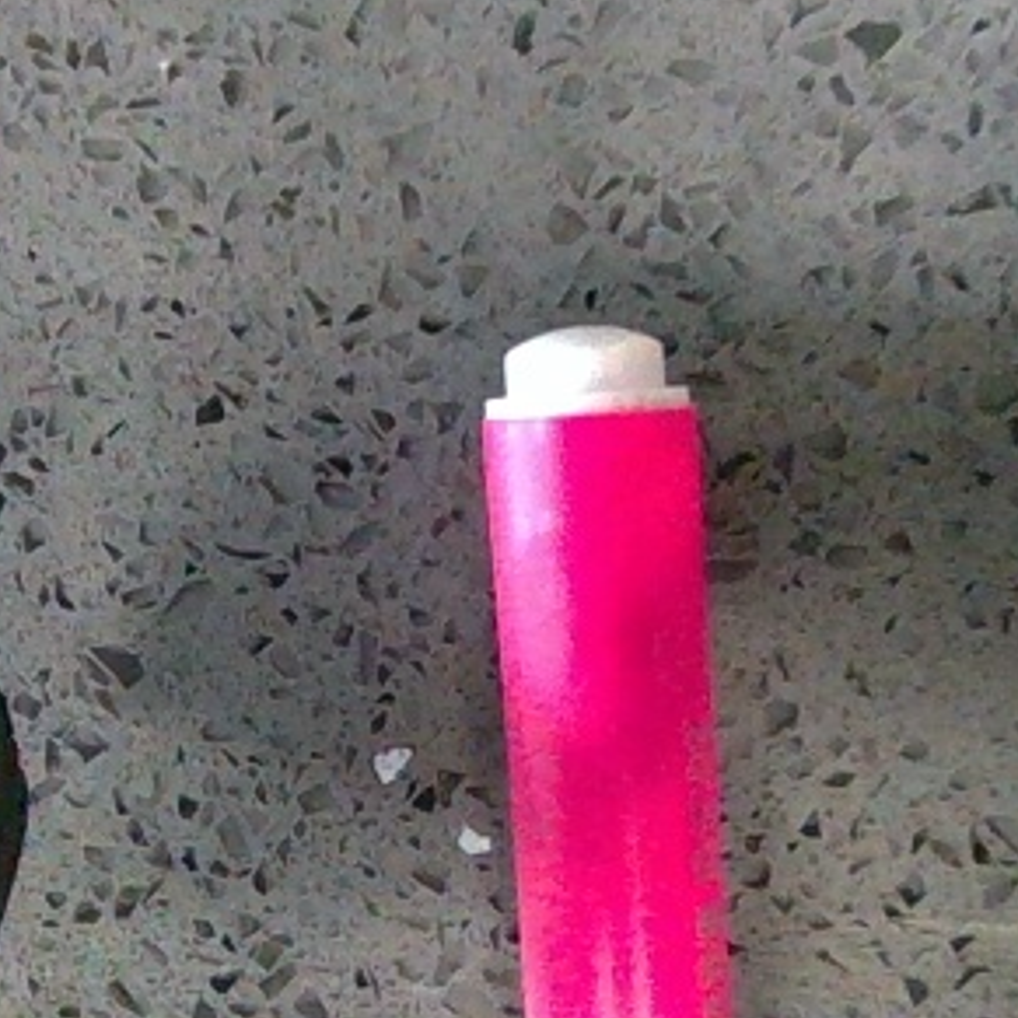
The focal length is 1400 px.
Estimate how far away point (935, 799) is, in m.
0.103
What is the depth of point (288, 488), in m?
0.108
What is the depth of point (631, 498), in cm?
9.3
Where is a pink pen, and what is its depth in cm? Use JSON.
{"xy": [585, 439], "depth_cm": 9.3}
